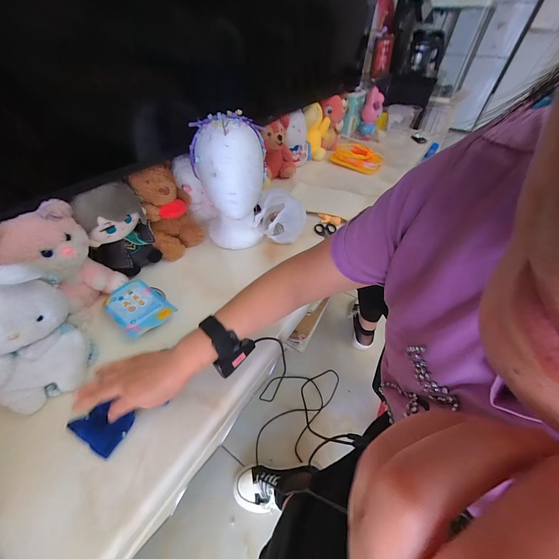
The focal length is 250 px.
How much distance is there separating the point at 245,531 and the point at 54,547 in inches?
19.55

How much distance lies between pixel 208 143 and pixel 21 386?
0.51 meters

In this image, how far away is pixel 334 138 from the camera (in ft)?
3.66

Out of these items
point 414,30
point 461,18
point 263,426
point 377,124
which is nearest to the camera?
point 263,426

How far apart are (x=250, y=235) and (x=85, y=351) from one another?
1.397ft

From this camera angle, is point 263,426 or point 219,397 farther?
point 263,426

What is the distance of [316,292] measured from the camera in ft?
1.20

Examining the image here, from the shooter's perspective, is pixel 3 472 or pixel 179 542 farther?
pixel 179 542

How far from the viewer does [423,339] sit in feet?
0.81

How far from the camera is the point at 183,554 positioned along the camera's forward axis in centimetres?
57.1

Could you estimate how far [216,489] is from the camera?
66.1cm

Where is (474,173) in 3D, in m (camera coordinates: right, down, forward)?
(0.137, -0.075, 0.172)

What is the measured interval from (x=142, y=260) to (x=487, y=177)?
2.071ft

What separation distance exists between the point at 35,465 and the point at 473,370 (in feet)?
1.81

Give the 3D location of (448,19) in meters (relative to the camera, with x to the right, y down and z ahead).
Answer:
(1.035, -1.592, 1.503)

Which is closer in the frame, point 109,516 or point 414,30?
point 109,516

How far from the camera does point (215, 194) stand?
523 mm

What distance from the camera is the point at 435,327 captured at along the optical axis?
232mm

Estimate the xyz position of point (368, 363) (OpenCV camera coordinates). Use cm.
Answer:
(33.3, 31.6, 92.1)

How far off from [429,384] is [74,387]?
51.5 centimetres

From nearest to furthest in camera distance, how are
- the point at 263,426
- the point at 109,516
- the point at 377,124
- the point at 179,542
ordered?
the point at 109,516 < the point at 179,542 < the point at 263,426 < the point at 377,124

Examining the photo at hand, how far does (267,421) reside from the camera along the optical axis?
2.535ft

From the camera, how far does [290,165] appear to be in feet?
2.96
